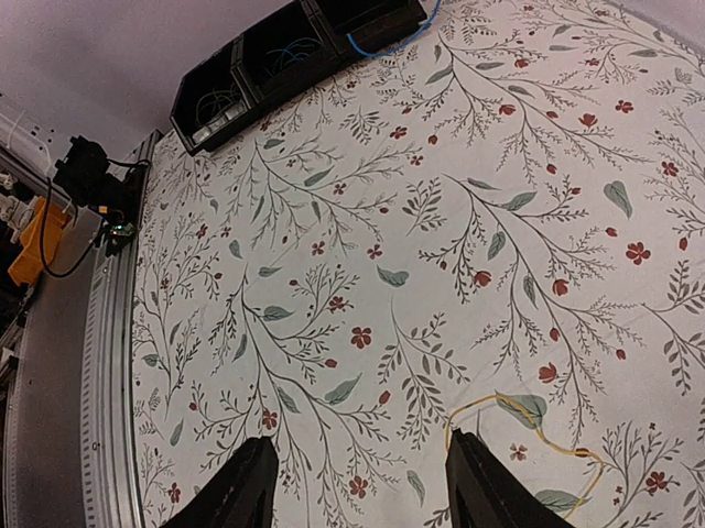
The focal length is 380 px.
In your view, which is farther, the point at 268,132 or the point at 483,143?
the point at 268,132

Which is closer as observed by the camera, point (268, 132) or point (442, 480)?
point (442, 480)

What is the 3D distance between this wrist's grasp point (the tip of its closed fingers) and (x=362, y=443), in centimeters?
14.8

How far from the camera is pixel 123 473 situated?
304mm

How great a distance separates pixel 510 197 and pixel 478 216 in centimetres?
2.9

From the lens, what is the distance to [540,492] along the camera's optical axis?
6.49 inches

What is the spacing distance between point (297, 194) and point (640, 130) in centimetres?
32.0

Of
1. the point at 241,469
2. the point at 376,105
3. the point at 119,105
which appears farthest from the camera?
the point at 119,105

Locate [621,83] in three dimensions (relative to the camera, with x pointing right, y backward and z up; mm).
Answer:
(243, -254, 162)

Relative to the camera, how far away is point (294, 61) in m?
0.50

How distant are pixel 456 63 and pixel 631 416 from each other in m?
0.36

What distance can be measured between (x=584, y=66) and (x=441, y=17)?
223mm

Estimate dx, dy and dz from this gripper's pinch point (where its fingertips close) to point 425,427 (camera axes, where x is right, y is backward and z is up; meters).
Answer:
(0.043, -0.121, -0.050)

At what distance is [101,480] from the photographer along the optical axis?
312 mm

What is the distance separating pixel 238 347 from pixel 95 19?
2.147 feet

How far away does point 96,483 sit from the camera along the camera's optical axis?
313mm

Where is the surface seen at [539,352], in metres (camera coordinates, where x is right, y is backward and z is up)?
(0.112, -0.203, -0.055)

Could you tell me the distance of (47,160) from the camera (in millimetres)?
409

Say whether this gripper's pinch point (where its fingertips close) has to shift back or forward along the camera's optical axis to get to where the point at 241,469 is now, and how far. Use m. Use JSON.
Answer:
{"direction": "back", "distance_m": 0.019}

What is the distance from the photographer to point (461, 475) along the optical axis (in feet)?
0.28

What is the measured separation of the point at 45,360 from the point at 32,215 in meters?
0.89

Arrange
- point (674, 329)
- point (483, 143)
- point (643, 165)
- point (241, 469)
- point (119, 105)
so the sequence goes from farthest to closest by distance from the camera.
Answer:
point (119, 105)
point (483, 143)
point (643, 165)
point (674, 329)
point (241, 469)

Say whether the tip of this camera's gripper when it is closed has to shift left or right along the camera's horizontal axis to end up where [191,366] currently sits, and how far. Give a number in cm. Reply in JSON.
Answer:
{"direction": "left", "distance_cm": 15.6}

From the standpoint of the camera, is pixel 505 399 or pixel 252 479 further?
pixel 505 399

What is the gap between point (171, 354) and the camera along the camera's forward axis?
1.138 feet

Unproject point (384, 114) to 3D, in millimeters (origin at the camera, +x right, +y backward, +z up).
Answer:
(32, -366, 151)

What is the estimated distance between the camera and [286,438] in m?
0.25
